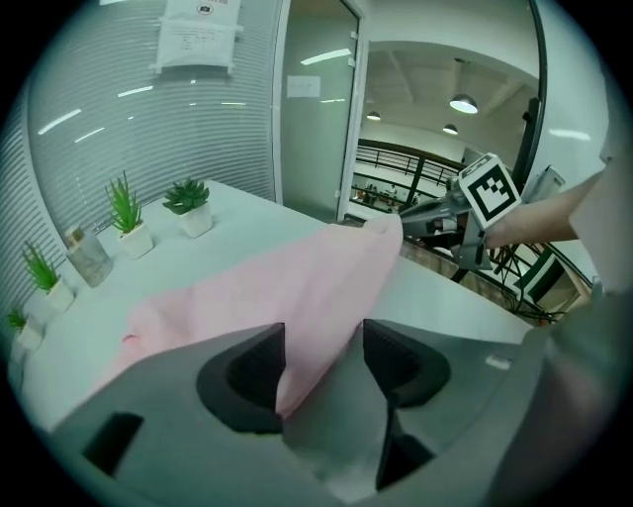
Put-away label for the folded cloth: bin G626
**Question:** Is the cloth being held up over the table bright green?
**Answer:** No, the cloth is pink.

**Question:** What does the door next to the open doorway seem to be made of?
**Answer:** It seems to be made of frosted glass.

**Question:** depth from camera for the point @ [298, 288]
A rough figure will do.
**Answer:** roughly 0.14 m

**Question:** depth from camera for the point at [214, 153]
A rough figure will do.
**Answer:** roughly 0.52 m

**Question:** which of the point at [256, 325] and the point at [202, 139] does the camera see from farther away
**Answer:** the point at [202, 139]

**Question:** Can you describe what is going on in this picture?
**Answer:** A pink cloth is being lifted over a white table by grippers, with small potted plants along the table's far side and a doorway open to a larger room behind.

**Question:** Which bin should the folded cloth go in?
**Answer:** The folded cloth should go in bin G626.

